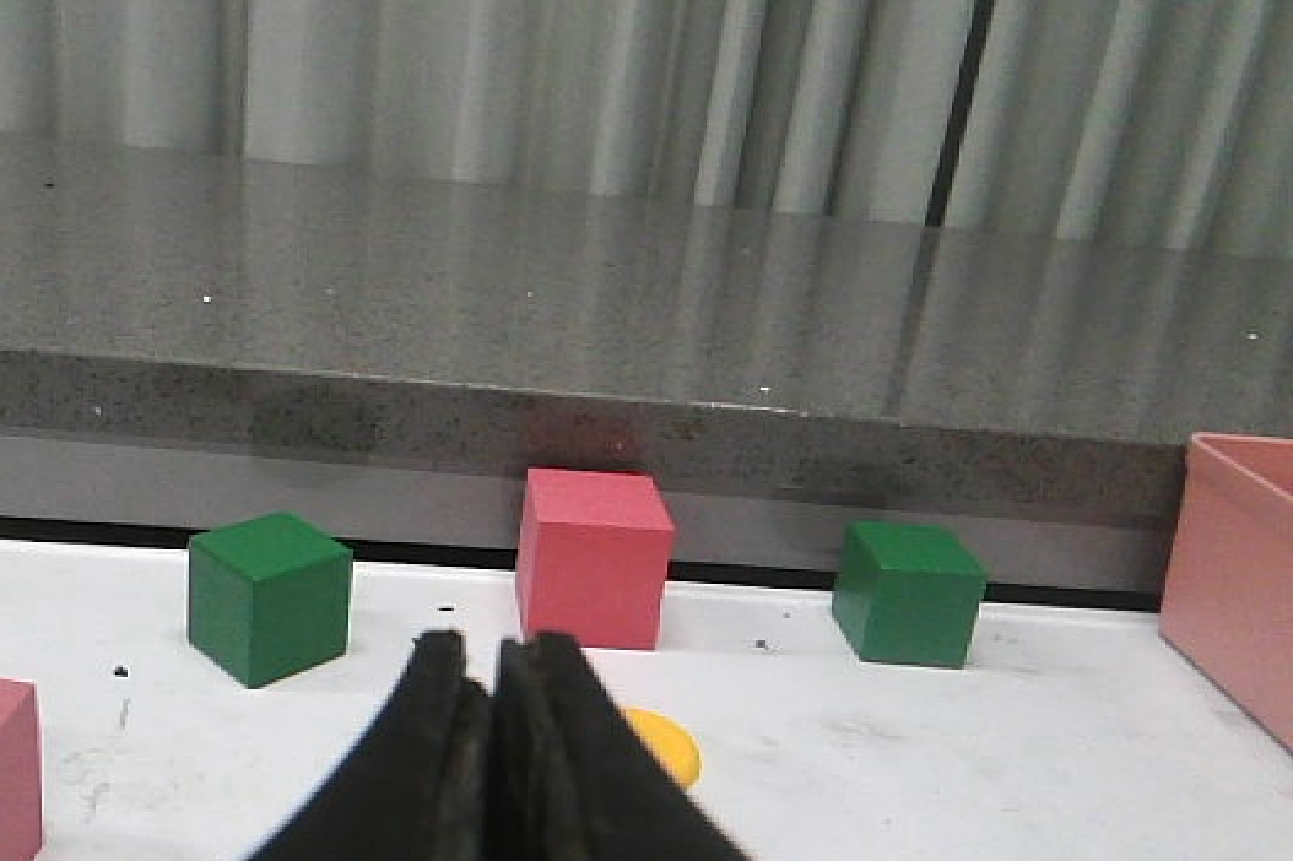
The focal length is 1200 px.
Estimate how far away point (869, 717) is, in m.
0.506
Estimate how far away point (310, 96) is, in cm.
111.5
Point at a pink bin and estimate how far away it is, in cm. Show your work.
Pixel: (1230, 572)
Edge pixels: (1226, 435), (1226, 690)
Span in the image = 690 - 435 = 255 px
Real span: about 12.0 cm
Depth = focal length * real span / span in the image = 1200 * 12.0 / 255 = 56.5 cm
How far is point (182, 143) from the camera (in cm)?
115.2
